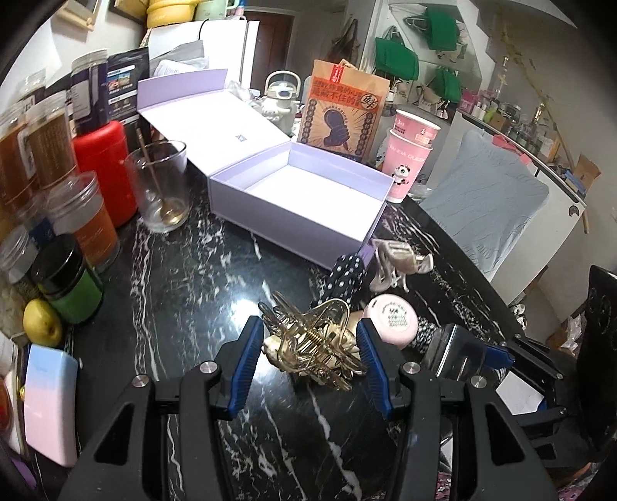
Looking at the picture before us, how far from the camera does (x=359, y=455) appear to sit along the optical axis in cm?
14.9

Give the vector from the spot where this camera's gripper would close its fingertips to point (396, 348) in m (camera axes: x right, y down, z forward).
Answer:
(0.038, 0.002, -0.040)

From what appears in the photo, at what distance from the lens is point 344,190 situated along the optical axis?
436 mm

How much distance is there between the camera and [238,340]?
9.6 cm

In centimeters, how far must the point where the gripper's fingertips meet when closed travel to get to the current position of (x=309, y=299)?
12.8

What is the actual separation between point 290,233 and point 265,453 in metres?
0.238

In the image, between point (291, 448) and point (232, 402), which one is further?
point (291, 448)

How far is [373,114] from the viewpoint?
39.3 cm

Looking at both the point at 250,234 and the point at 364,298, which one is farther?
the point at 250,234

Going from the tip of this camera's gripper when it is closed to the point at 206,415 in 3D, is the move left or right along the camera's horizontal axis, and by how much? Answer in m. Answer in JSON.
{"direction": "left", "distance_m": 0.029}

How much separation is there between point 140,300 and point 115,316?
1.47 inches

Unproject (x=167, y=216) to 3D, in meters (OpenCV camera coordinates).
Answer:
(-0.187, -0.059, 0.273)

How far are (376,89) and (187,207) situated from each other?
39.6 cm

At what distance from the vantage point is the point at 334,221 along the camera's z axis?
363mm

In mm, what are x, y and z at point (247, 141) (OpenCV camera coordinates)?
(-105, -208, 367)

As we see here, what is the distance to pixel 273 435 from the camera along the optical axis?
0.155 meters

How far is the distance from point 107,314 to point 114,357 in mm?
56

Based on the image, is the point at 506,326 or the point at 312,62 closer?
the point at 506,326

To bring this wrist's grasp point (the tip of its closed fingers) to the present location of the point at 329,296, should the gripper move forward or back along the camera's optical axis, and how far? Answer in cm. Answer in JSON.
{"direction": "forward", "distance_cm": 4.9}

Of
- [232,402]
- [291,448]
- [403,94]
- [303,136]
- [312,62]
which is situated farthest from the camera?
[312,62]

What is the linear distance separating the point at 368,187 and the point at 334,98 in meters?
0.194

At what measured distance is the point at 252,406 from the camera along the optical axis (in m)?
0.170

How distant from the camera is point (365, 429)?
6.57 inches

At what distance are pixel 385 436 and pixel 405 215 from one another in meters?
0.378

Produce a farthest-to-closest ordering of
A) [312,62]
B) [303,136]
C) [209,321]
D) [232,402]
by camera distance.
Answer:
[312,62] → [303,136] → [209,321] → [232,402]

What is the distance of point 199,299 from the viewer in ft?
0.764

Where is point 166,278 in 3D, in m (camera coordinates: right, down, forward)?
(-0.165, 0.020, 0.241)
